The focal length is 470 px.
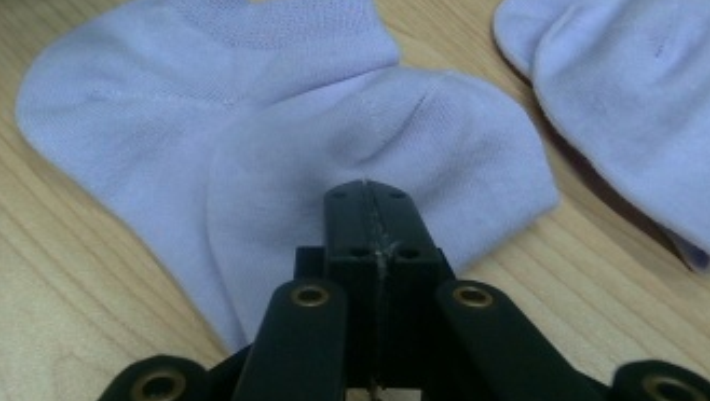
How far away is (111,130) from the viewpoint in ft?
0.37

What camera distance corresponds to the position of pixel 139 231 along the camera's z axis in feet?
0.34

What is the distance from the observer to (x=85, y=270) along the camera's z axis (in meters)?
0.10

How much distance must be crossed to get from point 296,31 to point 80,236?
75 millimetres

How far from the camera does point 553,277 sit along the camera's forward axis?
0.399 feet

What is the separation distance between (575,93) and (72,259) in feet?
0.44

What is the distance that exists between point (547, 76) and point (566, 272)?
0.06m

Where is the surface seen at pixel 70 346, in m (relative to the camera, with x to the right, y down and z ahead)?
(-0.061, 0.031, 0.094)

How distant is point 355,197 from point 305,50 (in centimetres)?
5.0

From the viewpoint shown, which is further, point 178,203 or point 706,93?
point 706,93

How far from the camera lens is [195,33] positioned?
12.4 centimetres

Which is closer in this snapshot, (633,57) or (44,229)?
(44,229)

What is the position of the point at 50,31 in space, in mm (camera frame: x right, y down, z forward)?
(-88, -49, 127)

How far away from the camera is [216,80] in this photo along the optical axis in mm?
121

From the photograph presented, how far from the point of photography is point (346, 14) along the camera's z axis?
0.13 meters

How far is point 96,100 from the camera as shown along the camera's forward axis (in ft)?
0.37

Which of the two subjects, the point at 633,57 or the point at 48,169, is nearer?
the point at 48,169

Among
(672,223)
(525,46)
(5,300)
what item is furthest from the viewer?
(525,46)

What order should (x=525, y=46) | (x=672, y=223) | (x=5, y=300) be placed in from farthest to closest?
(x=525, y=46), (x=672, y=223), (x=5, y=300)

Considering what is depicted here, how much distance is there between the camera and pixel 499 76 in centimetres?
14.9

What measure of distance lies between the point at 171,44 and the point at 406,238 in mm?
88

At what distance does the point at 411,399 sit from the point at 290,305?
4.2cm

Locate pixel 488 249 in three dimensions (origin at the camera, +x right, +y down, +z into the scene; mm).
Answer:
(30, 11, 110)
